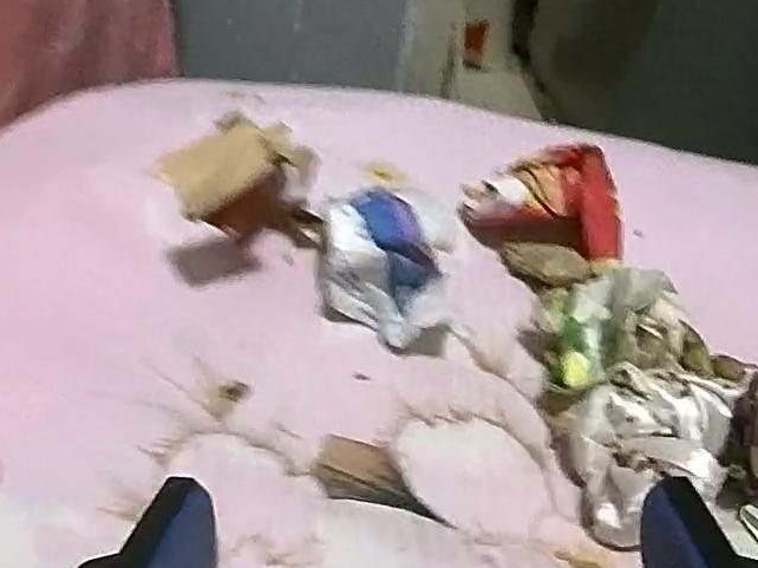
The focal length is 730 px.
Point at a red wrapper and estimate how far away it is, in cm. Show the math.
Position in the image: (557, 194)
Opposite edges: (463, 203), (618, 203)
Span in the image = 618 − 463 = 155 px
Real span ≈ 4.9 cm
Depth = focal length × real span ÷ span in the image = 730 × 4.9 ÷ 155 = 23.1 cm
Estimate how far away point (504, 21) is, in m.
1.492
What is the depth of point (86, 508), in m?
0.126
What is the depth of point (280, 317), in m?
0.180
